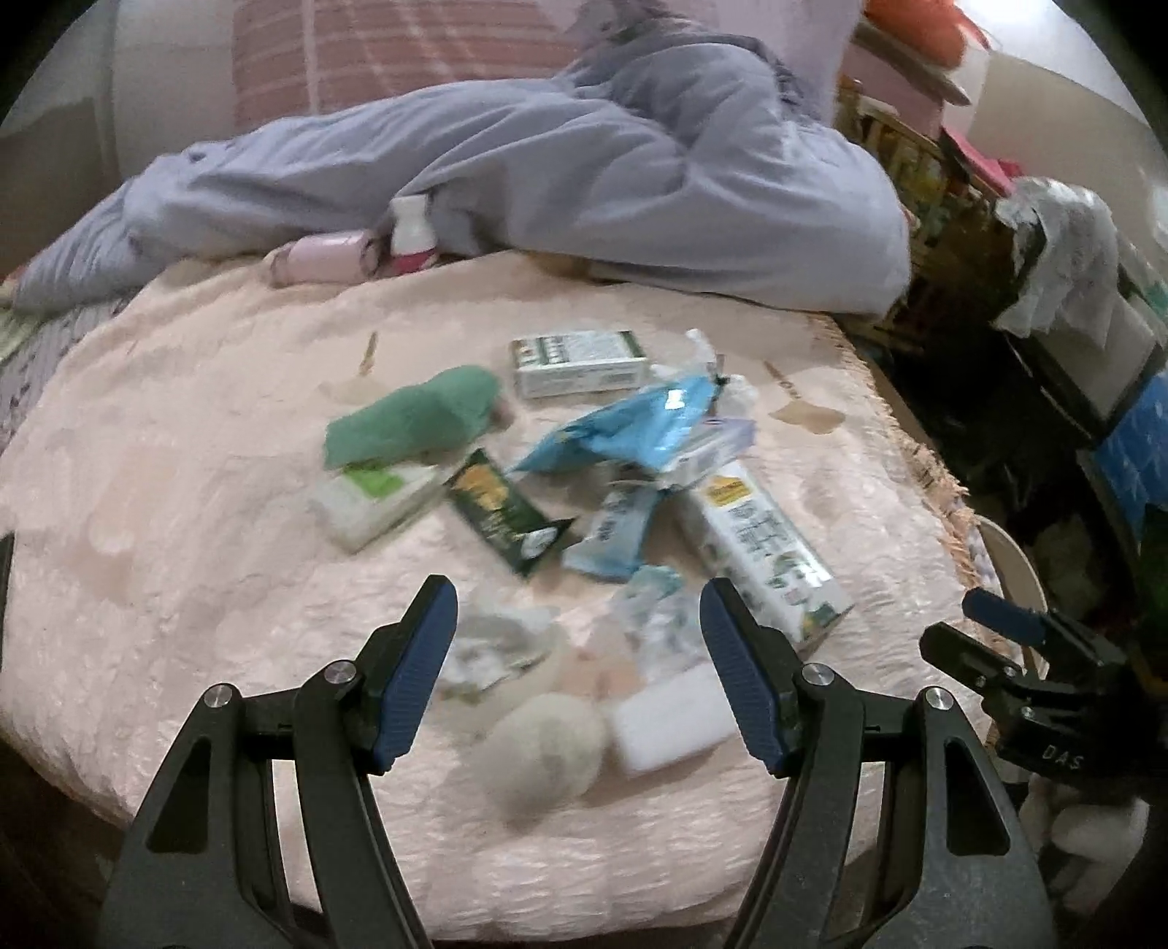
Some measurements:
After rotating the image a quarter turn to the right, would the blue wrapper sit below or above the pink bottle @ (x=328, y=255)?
Below
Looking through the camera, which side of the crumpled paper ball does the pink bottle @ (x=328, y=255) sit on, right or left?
Left
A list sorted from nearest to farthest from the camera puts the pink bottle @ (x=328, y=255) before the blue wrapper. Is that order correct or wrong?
Wrong
